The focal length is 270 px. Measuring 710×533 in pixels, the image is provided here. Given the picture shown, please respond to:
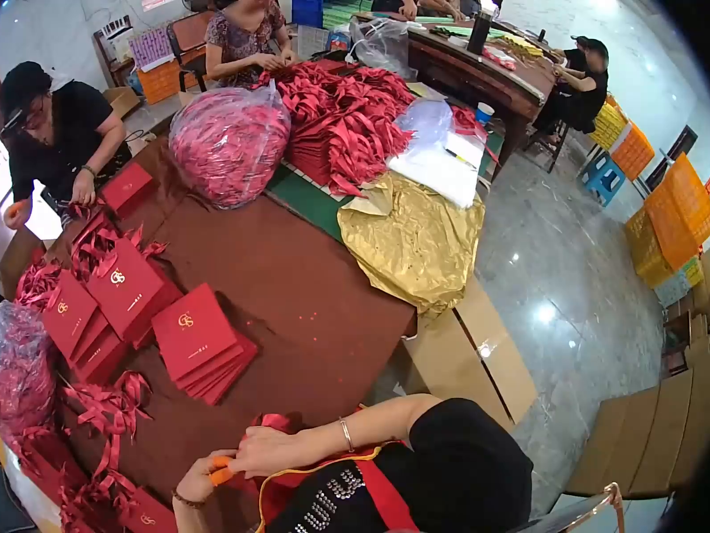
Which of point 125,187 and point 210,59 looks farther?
point 210,59

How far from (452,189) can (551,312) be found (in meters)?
1.094

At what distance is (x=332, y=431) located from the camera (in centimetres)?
32.3

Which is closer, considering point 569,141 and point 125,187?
point 125,187

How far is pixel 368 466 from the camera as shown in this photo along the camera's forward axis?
227 millimetres

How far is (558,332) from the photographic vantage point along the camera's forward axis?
1160mm

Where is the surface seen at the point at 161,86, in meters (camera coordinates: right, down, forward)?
(-1.798, -1.765, 1.697)

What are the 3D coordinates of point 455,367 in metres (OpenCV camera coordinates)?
(0.312, 0.305, 0.754)

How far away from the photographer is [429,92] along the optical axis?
1.063 meters

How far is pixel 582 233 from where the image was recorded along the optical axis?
156.9 centimetres

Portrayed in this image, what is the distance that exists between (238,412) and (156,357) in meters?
0.223

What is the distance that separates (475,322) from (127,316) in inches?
37.53

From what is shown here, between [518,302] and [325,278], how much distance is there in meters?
1.177

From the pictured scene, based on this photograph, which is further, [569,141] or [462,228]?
[569,141]

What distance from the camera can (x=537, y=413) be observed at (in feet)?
3.191

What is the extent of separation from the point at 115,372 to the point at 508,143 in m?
1.556

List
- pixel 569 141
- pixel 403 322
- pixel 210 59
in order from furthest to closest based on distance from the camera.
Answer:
pixel 569 141 → pixel 210 59 → pixel 403 322

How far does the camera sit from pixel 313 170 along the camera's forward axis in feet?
2.098

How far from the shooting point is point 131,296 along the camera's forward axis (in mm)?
377

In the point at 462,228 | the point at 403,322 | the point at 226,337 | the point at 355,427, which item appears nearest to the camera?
the point at 355,427

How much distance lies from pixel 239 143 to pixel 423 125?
0.569m

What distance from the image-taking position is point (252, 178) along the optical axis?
573mm

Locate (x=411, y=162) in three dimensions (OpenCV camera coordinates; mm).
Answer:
(163, -290, 718)
